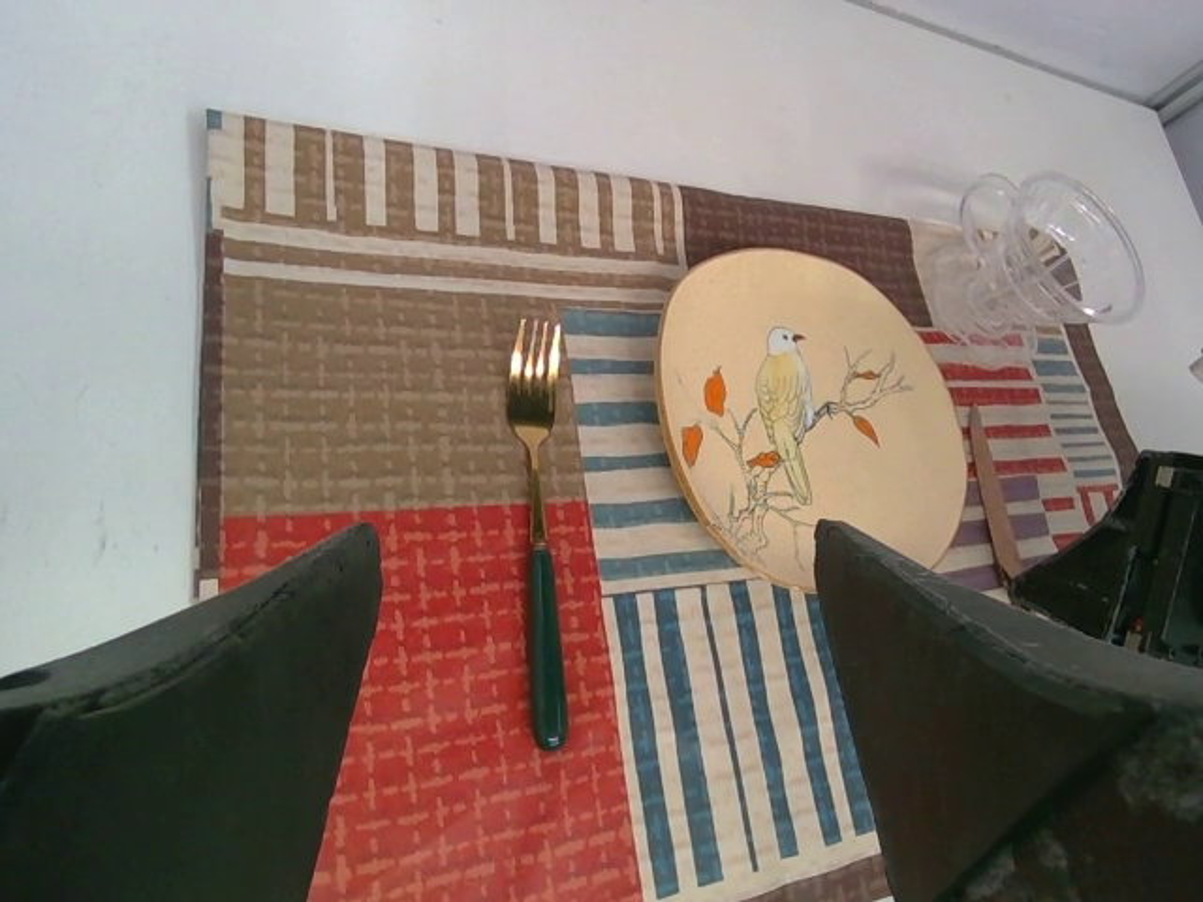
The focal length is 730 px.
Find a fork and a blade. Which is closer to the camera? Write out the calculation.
Fork: at (536, 357), depth ≈ 35.8 cm
Blade: at (1004, 544), depth ≈ 44.5 cm
Depths: 35.8 < 44.5
Answer: fork
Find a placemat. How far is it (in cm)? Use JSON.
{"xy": [378, 267], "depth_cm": 34.5}
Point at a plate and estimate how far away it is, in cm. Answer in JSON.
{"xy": [803, 399], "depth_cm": 41.1}
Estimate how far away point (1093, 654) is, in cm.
8.1
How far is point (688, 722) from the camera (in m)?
0.33
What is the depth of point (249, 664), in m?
0.09
